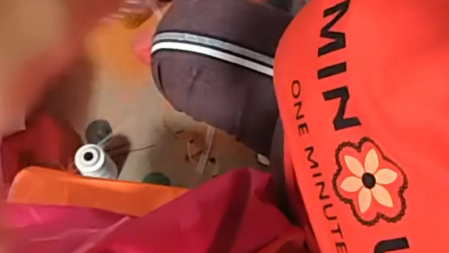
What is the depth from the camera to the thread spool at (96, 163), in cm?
79.1
